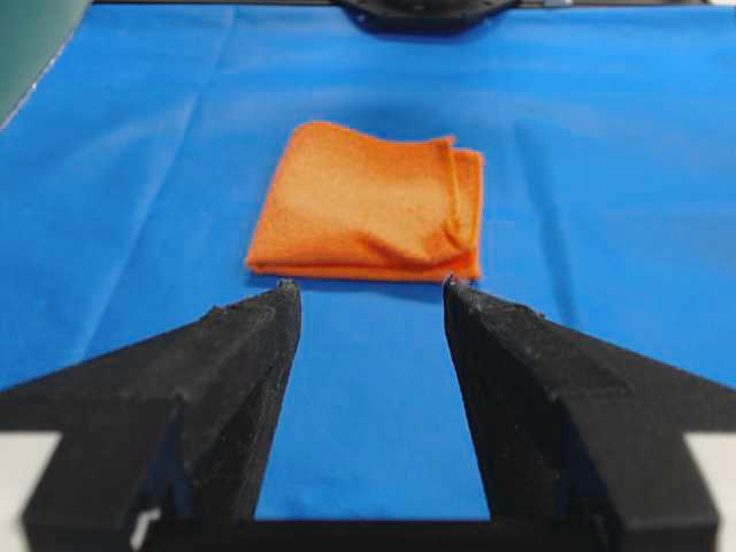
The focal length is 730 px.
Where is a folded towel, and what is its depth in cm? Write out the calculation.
Position in the image: (366, 206)
Edge pixels: (267, 199), (481, 207)
Size in pixels = sqrt((481 - 267)^2 + (207 - 199)^2) = 214 px
True size ≈ 14.5 cm
Distance = focal length * true size / size in pixels = 730 * 14.5 / 214 = 49.5 cm
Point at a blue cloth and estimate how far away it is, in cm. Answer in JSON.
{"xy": [598, 173], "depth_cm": 54.9}
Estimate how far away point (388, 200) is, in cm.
49.6
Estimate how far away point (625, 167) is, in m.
0.55
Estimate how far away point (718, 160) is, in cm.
55.9
